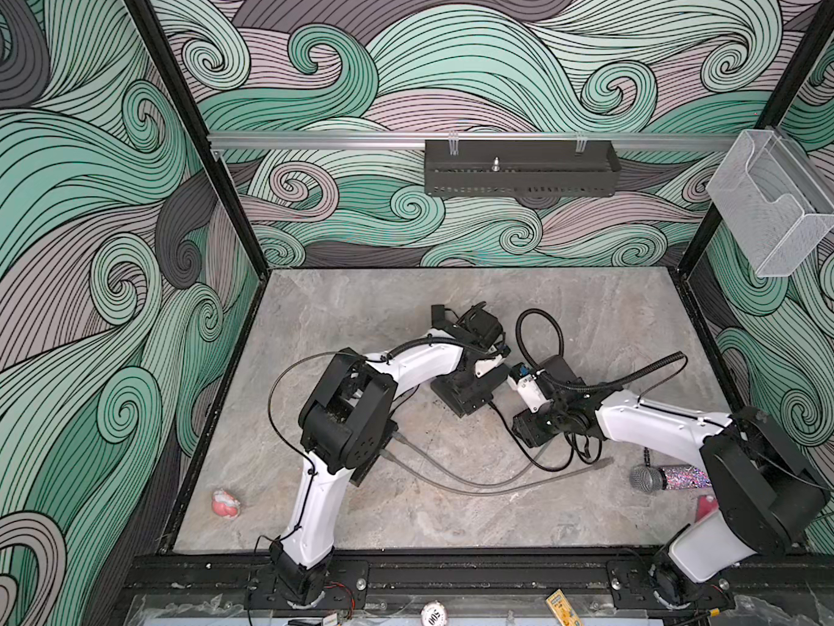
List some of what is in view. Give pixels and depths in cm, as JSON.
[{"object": "upper grey ethernet cable", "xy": [439, 464], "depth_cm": 88.6}, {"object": "yellow tag", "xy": [573, 623], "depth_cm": 70.1}, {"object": "red yellow wire bundle", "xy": [353, 605], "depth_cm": 71.9}]
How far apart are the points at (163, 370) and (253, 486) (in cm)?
28.5
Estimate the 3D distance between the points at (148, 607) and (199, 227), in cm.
72.3
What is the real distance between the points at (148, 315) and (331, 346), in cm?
37.8
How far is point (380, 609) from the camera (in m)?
0.73
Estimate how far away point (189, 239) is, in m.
0.95
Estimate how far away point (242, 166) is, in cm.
104.6
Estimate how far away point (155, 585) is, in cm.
75.4
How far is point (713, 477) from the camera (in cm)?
47.1
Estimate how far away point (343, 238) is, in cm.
123.6
